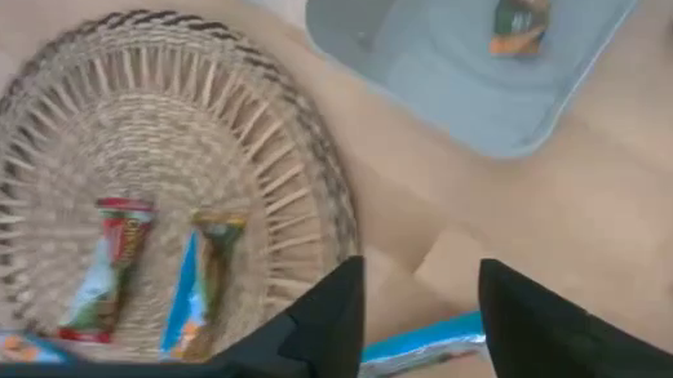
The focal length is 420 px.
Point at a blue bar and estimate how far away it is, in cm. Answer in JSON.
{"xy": [419, 348], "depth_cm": 25.0}
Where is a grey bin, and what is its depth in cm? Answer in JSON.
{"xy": [465, 75], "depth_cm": 26.1}
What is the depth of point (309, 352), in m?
0.057
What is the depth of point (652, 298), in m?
0.237
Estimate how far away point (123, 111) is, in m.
0.342
